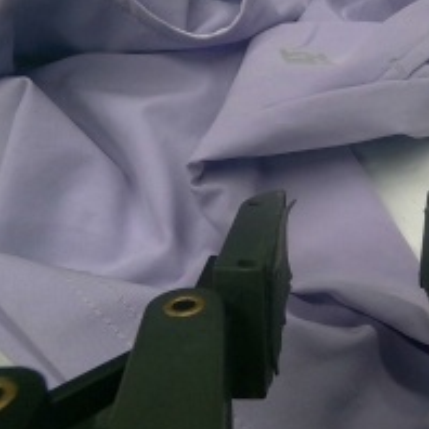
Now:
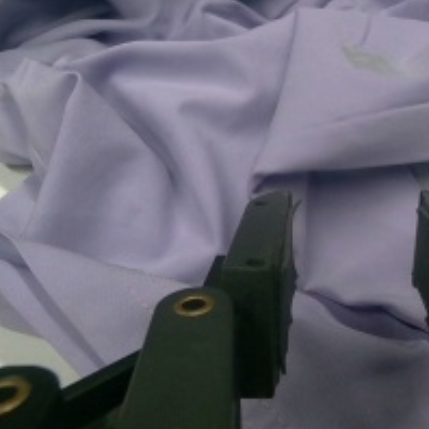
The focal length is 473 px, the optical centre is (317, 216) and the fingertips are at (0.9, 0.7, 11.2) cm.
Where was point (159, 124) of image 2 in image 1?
[113, 127]
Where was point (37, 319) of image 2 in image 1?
out of view
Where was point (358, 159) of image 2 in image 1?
[289, 142]
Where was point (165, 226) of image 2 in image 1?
[120, 229]
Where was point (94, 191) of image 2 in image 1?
[45, 198]
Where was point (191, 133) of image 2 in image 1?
[146, 134]
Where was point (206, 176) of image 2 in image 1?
[160, 176]
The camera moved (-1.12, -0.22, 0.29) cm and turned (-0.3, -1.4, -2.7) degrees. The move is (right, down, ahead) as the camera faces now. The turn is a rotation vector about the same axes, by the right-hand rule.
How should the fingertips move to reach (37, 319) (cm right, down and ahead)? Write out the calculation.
Same point in image 1: out of view, so can't triangulate
Estimated depth ~ 10.7 cm
Right of the camera = (x - centre x) * depth / focal length = (37 - 317) * 10.7 / 473 = -6.3 cm
Down from the camera = (y - centre y) * depth / focal length = (319 - 216) * 10.7 / 473 = 2.3 cm
Offset = (right, down, depth) - fingertips = (-6.3, 2.3, 10.7) - (0.9, 0.7, 11.2) = (-7.2, 1.6, -0.5) cm
Would closing now pinch that exact spot? no
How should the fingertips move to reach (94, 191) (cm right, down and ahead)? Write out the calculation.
Same point in image 1: (45, 198)
Lens distortion: small
Without the rotation = (45, 198) rotated by (0.3, 1.4, 2.7) degrees = (61, 183)
Parallax in x = 61 - 94 = -33 px
Pixels from centre = 61 - 317 = -256 px
Depth = (focal length * move right - pixels from centre * move ahead) / parallax = (473 * (-1.12) - (-256) * 0.29) / (-33) = (-529.76 - (-74.24)) / (-33) = -455.52 / (-33) = 13.8 cm
Right of the camera = (x - centre x) * depth / focal length = (94 - 317) * 13.8 / 473 = -6.5 cm
Down from the camera = (y - centre y) * depth / focal length = (191 - 216) * 13.8 / 473 = -0.7 cm
Offset = (right, down, depth) - fingertips = (-6.5, -0.7, 13.8) - (0.9, 0.7, 11.2) = (-7.4, -1.4, 2.6) cm
Would closing now pinch that exact spot? no
